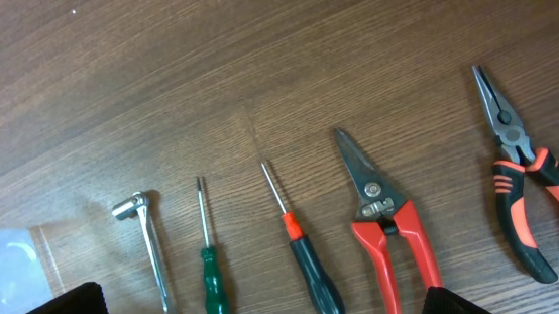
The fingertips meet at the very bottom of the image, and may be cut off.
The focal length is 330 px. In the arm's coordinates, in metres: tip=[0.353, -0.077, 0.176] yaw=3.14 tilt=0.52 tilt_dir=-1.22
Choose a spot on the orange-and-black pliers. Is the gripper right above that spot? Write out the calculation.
Orange-and-black pliers: at (385, 212)
Going straight down, the gripper lands at: (306, 236)
Offset right in the image ≈ 0.062 m
Offset up in the image ≈ 0.020 m
Image right, in the arm's axes = (cos(yaw), sin(yaw)) = (cos(3.14), sin(3.14)) = (-1.000, 0.002)
Image up, in the arm's axes = (-sin(yaw), cos(yaw)) = (-0.002, -1.000)
Move = offset right * image right + offset up * image up = 0.062 * (-1.000, 0.002) + 0.020 * (-0.002, -1.000) = (-0.062, -0.020) m
New position = tip + move = (0.353, -0.077) + (-0.062, -0.020) = (0.291, -0.097) m
Distance to move = sqrt((-0.062)^2 + (-0.020)^2) = 0.065 m
Lined up (within 0.02 m)? 0.065 >= 0.02, so no
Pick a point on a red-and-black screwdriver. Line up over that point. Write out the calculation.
Red-and-black screwdriver: at (325, 297)
Going straight down, the gripper lands at: (306, 236)
Offset right in the image ≈ 0.015 m
Offset up in the image ≈ -0.047 m
Image right, in the arm's axes = (cos(yaw), sin(yaw)) = (cos(3.14), sin(3.14)) = (-1.000, 0.002)
Image up, in the arm's axes = (-sin(yaw), cos(yaw)) = (-0.002, -1.000)
Move = offset right * image right + offset up * image up = 0.015 * (-1.000, 0.002) + (-0.047) * (-0.002, -1.000) = (-0.015, 0.047) m
New position = tip + move = (0.353, -0.077) + (-0.015, 0.047) = (0.338, -0.030) m
Distance to move = sqrt((-0.015)^2 + 0.047^2) = 0.049 m
Lined up already (within 0.02 m)? 0.049 >= 0.02, so no
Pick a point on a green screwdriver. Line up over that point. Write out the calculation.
Green screwdriver: at (218, 304)
Going straight down, the gripper lands at: (306, 236)
Offset right in the image ≈ -0.074 m
Offset up in the image ≈ -0.059 m
Image right, in the arm's axes = (cos(yaw), sin(yaw)) = (cos(3.14), sin(3.14)) = (-1.000, 0.002)
Image up, in the arm's axes = (-sin(yaw), cos(yaw)) = (-0.002, -1.000)
Move = offset right * image right + offset up * image up = -0.074 * (-1.000, 0.002) + (-0.059) * (-0.002, -1.000) = (0.074, 0.059) m
New position = tip + move = (0.353, -0.077) + (0.074, 0.059) = (0.427, -0.018) m
Distance to move = sqrt(0.074^2 + 0.059^2) = 0.095 m
Lined up already (within 0.02 m)? 0.095 >= 0.02, so no
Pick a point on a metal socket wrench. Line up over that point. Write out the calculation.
Metal socket wrench: at (132, 206)
Going straight down, the gripper lands at: (306, 236)
Offset right in the image ≈ -0.161 m
Offset up in the image ≈ 0.023 m
Image right, in the arm's axes = (cos(yaw), sin(yaw)) = (cos(3.14), sin(3.14)) = (-1.000, 0.002)
Image up, in the arm's axes = (-sin(yaw), cos(yaw)) = (-0.002, -1.000)
Move = offset right * image right + offset up * image up = -0.161 * (-1.000, 0.002) + 0.023 * (-0.002, -1.000) = (0.161, -0.023) m
New position = tip + move = (0.353, -0.077) + (0.161, -0.023) = (0.514, -0.100) m
Distance to move = sqrt(0.161^2 + (-0.023)^2) = 0.163 m
Lined up already (within 0.02 m)? 0.163 >= 0.02, so no
